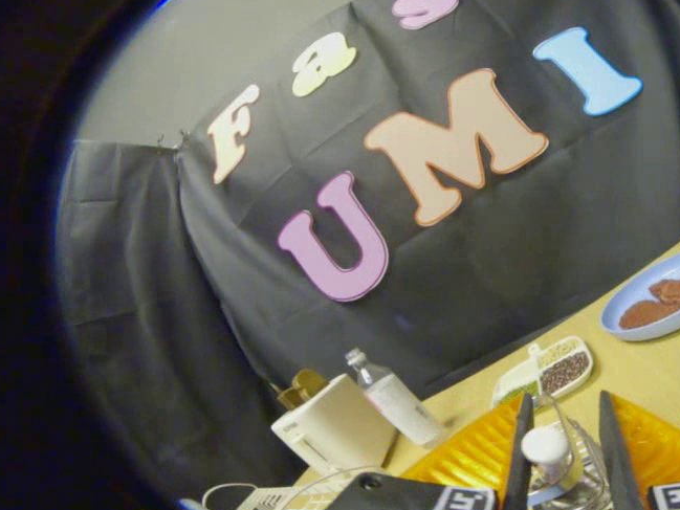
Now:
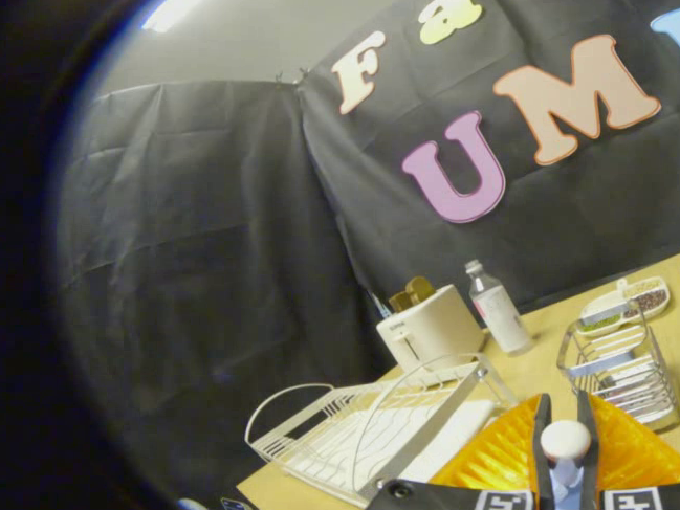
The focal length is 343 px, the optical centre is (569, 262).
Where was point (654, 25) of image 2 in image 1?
[537, 53]
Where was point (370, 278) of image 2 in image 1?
[266, 368]
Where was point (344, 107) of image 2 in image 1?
[217, 176]
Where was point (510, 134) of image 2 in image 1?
[387, 194]
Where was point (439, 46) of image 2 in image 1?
[310, 98]
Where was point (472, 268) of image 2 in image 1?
[353, 359]
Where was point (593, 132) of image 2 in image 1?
[477, 181]
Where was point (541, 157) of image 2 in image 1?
[422, 217]
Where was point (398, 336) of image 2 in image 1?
[295, 438]
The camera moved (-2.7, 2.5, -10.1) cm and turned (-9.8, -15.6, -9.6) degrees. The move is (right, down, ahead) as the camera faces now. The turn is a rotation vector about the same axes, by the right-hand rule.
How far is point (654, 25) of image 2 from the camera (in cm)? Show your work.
In image 1: (537, 53)
Lens distortion: too large to triangulate
Depth ≈ 67.7 cm
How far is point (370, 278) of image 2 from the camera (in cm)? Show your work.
In image 1: (266, 368)
Lens distortion: too large to triangulate
Depth ≈ 100.5 cm
